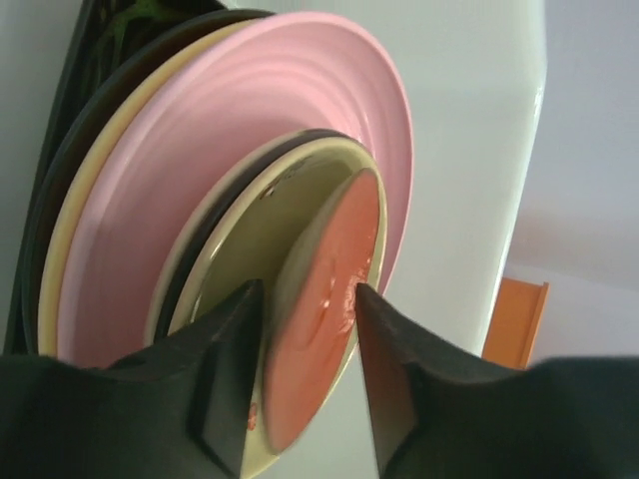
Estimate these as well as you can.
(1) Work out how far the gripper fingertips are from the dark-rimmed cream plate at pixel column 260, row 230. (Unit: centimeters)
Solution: 3.5 cm
